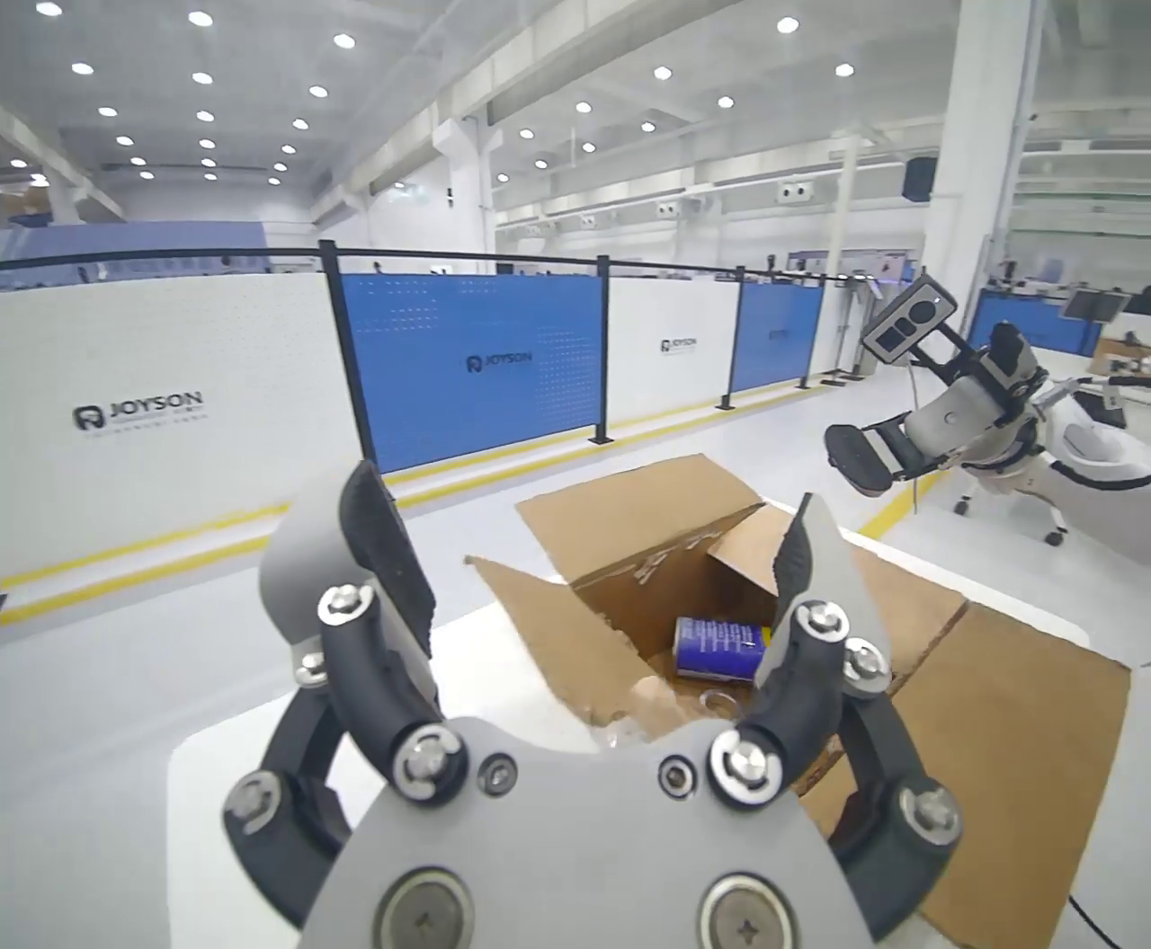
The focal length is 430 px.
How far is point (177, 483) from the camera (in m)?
1.628
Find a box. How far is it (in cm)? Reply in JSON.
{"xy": [989, 683], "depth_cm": 28.8}
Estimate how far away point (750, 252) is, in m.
7.314
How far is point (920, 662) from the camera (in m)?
0.322
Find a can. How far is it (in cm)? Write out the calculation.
Pixel: (719, 647)
Opposite edges: (717, 682), (723, 622)
Apparent size = sqrt((723 - 717)^2 + (682 - 622)^2) = 60 px
True size: about 6.5 cm
Depth = focal length * true size / apparent size = 430 * 6.5 / 60 = 46.6 cm
